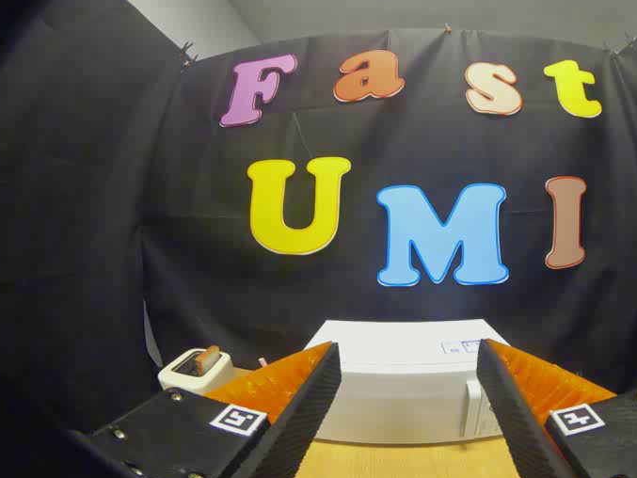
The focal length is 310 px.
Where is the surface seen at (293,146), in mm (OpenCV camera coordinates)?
(-91, -318, 909)

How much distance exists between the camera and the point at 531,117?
0.692 m

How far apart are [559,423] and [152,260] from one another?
1179 millimetres

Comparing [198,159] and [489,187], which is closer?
[489,187]

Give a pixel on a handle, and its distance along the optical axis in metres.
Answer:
(470, 410), 0.411 metres

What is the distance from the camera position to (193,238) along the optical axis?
3.186 feet

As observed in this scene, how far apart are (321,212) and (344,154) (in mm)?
201

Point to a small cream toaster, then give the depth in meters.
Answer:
(194, 368), 0.608 meters

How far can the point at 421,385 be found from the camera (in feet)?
1.456

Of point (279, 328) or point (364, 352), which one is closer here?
point (364, 352)

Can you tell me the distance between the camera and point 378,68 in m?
0.859

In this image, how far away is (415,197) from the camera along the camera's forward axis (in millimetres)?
778

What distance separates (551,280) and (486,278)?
0.198 meters

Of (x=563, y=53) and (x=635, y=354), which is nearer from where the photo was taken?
(x=635, y=354)

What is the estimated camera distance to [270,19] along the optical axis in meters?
2.036

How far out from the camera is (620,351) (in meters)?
0.537

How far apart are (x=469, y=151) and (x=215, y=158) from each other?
80.3 cm

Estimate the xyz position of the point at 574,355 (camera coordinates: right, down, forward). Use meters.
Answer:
(0.727, 0.435, 0.628)

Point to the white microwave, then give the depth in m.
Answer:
[401,393], 0.454 m

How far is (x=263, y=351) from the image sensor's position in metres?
0.905
